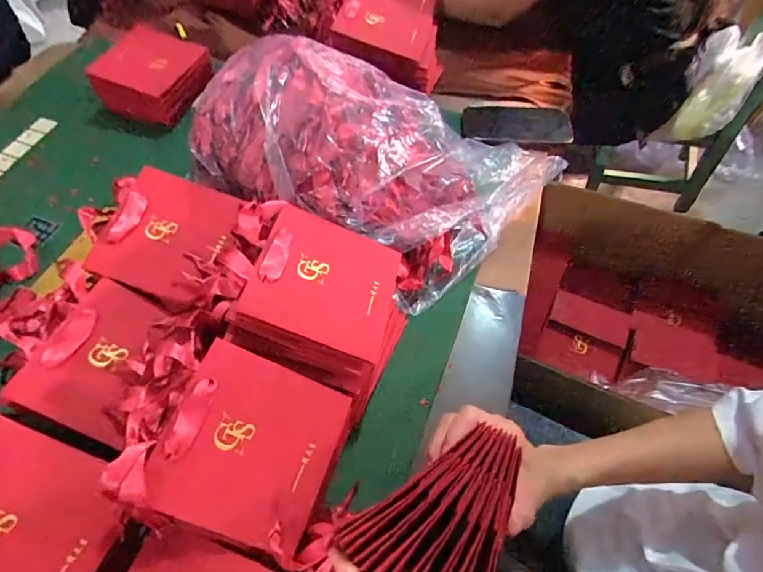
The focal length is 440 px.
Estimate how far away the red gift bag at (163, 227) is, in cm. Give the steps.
Opposite edges: (185, 179), (138, 290)
Actual span ≈ 13.4 cm
Apparent span = √((185 − 138)² + (290 − 179)²) = 121 px
Depth = focal length × actual span / apparent span = 440 × 13.4 / 121 = 48.7 cm
